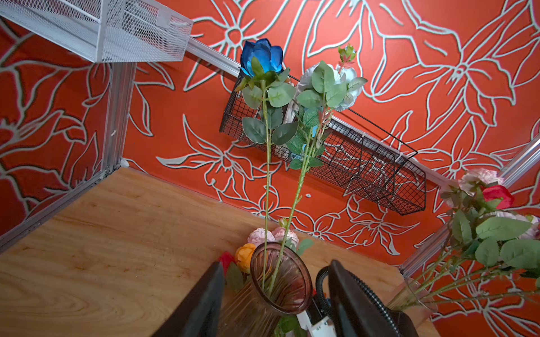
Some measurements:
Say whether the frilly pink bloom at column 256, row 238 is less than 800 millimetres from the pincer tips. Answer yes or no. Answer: Yes
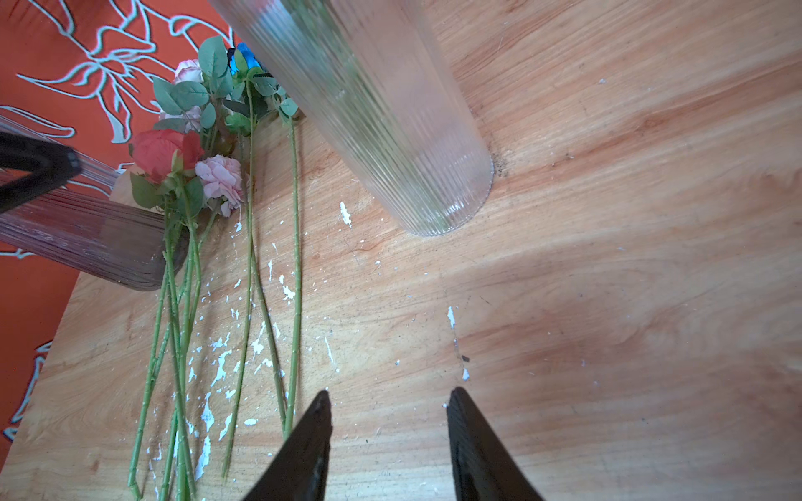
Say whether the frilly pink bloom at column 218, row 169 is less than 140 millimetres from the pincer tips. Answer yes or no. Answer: No
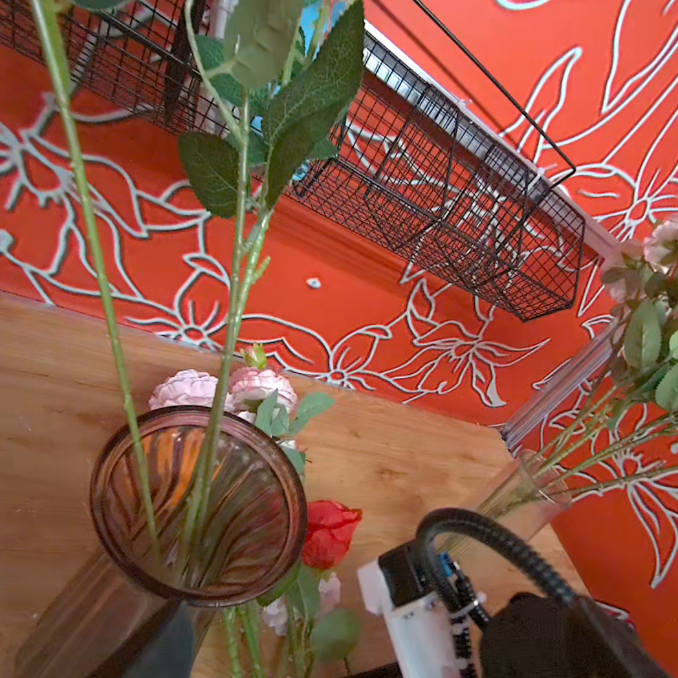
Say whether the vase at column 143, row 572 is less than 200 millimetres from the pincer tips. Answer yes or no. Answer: Yes
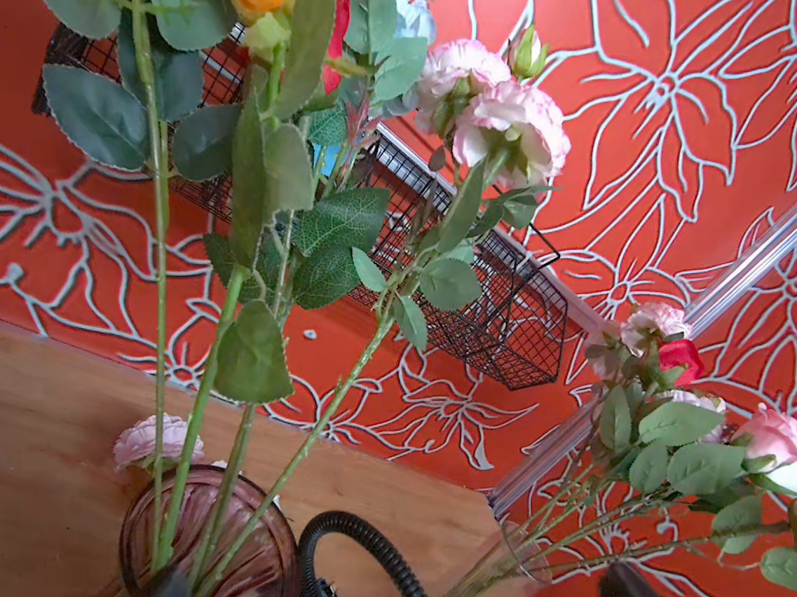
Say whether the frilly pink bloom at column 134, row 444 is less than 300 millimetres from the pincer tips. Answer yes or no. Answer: No
